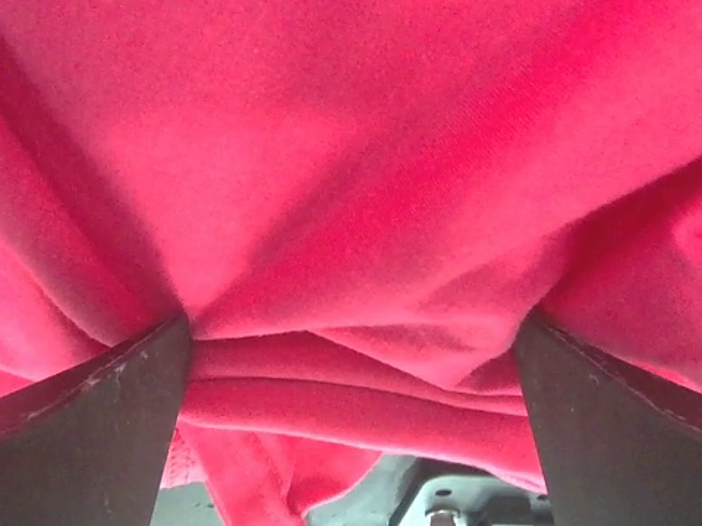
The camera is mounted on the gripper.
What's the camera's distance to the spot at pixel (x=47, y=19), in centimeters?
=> 8.7
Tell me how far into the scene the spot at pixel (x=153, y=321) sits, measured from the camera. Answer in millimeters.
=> 130
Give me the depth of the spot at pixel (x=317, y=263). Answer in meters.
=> 0.113
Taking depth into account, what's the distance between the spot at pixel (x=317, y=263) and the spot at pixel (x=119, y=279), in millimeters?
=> 44
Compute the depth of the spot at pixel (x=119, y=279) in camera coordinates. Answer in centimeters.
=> 12.3
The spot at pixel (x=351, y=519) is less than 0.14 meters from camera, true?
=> No
